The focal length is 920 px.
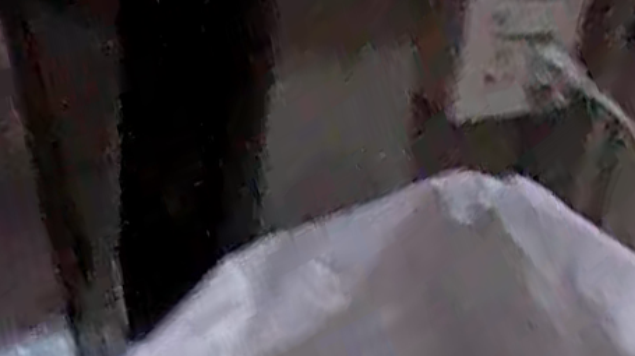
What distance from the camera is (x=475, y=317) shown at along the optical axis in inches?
21.03

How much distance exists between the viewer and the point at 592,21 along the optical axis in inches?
21.98

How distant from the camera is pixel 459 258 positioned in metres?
0.501

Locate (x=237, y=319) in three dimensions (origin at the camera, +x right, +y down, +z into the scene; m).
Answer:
(-0.043, 0.076, 0.496)

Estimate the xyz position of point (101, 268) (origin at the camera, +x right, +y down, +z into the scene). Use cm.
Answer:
(-15.7, 6.6, 65.9)

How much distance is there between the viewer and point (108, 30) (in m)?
0.412

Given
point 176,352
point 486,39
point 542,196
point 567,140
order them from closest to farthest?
point 542,196 < point 176,352 < point 486,39 < point 567,140

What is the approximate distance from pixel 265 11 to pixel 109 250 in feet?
0.833

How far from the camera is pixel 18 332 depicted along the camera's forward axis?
676mm

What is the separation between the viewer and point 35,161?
20.74 inches

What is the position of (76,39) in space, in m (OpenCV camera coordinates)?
(-0.107, -0.061, 0.401)

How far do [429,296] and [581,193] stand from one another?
16.6cm

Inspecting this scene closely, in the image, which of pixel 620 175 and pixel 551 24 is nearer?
pixel 551 24

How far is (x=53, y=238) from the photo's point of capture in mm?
616

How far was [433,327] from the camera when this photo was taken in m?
0.536

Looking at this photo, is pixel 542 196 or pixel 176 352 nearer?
pixel 542 196

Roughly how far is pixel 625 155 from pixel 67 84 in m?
0.368

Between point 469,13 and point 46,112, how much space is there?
9.40 inches

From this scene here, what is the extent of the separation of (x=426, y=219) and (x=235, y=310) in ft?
0.375

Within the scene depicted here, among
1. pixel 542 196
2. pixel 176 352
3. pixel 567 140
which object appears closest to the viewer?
pixel 542 196

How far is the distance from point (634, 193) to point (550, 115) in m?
0.092

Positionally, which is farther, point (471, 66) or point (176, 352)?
point (471, 66)

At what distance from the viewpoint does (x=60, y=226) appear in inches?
23.92
